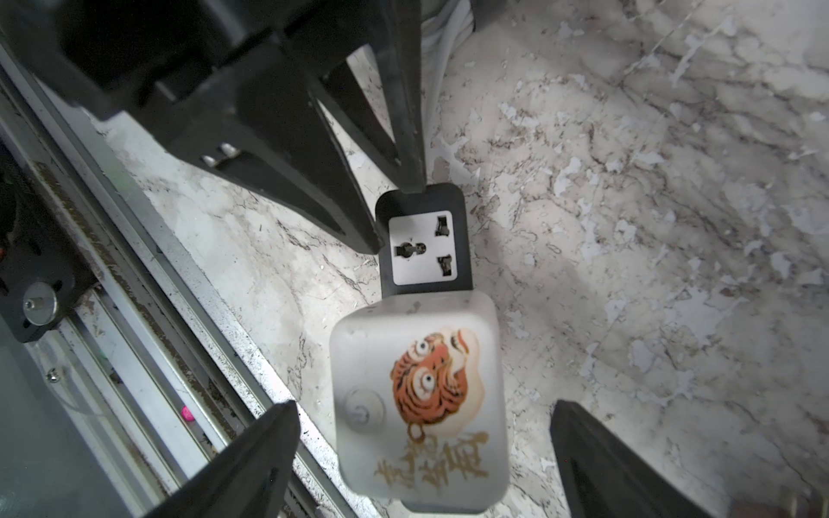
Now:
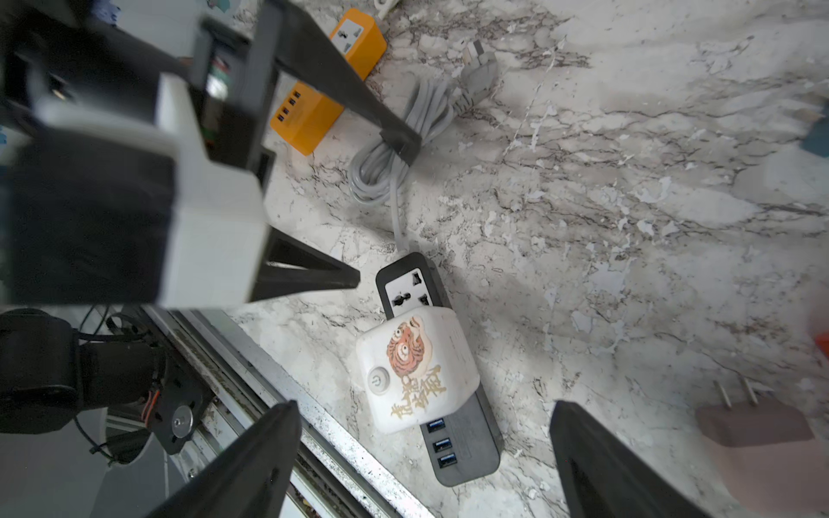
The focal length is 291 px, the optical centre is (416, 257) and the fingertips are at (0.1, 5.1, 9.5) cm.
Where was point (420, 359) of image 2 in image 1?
[452, 409]
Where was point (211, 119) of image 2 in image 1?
out of view
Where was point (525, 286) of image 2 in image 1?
[584, 285]
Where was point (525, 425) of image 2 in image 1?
[522, 451]
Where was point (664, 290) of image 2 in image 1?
[764, 354]
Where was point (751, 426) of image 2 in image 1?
out of view
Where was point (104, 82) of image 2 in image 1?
out of view
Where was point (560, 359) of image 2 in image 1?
[594, 391]
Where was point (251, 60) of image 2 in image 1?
out of view
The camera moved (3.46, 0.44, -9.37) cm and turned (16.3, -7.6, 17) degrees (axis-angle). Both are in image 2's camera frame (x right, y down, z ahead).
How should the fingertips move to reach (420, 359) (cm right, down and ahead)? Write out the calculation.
Same point in image 1: (452, 409)
Lens distortion: small
Without the rotation = (452, 409) rotated by (-16.3, 7.6, -17) degrees = (574, 515)
Shift in y = 515 − 359 = 156 px
Pixels from centre = 515 − 257 = 258 px
Depth = (focal length × move down − pixels from centre × move ahead) ÷ shift = (291 × 0.44 − 258 × (-9.37)) ÷ 156 = (128.04 − (-2417.46)) ÷ 156 = 2545.5 ÷ 156 = 16.3 cm
Right of the camera ≈ 0.2 cm
Down from the camera ≈ 5.3 cm
Offset = (right, down, depth) − fingertips = (0.2, 5.3, 16.3) − (0.1, 5.1, 9.5) = (0.1, 0.2, 6.8) cm
Between the fingers? no
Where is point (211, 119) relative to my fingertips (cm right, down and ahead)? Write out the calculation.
Same point in image 1: out of view, so can't triangulate
Estimated depth ≈ 11.5 cm
Right of the camera ≈ -8.2 cm
Down from the camera ≈ -5.1 cm
Offset = (right, down, depth) − fingertips = (-8.2, -5.1, 11.5) − (0.1, 5.1, 9.5) = (-8.3, -10.2, 2.0) cm
Between the fingers? no
